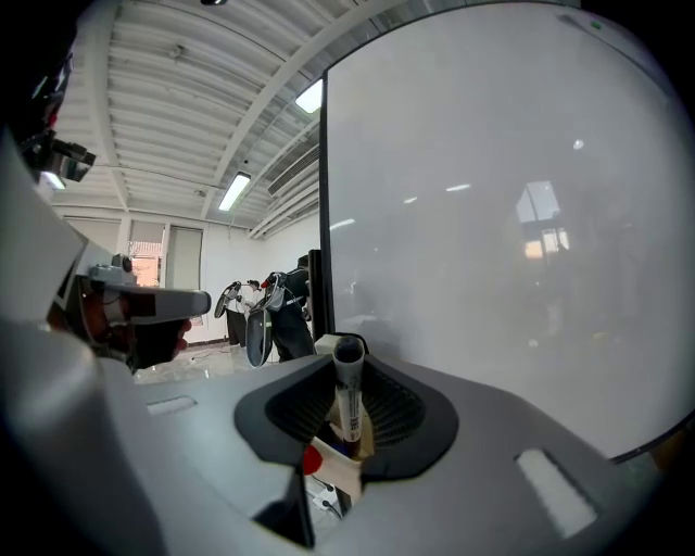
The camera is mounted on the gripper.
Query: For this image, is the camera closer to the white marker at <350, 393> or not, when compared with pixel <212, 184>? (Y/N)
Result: Y
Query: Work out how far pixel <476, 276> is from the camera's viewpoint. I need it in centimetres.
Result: Close to 13.8 centimetres.
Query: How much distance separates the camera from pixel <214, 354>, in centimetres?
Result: That's 267.9 centimetres.
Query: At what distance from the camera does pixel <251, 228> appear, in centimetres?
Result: Depth: 382.9 centimetres.
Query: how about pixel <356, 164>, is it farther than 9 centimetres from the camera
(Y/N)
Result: Y
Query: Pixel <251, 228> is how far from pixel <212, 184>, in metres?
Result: ~1.834 metres
